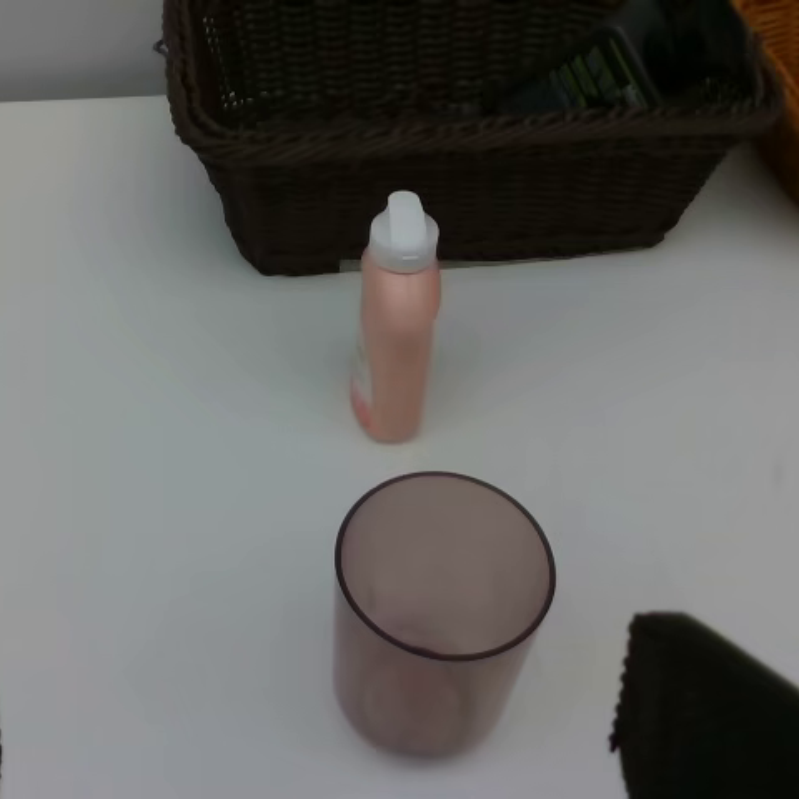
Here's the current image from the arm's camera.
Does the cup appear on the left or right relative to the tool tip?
I'm going with right.
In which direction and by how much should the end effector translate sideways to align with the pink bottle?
Approximately 4.8 cm to the right.
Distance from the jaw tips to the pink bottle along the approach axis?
Around 29.4 cm to go.
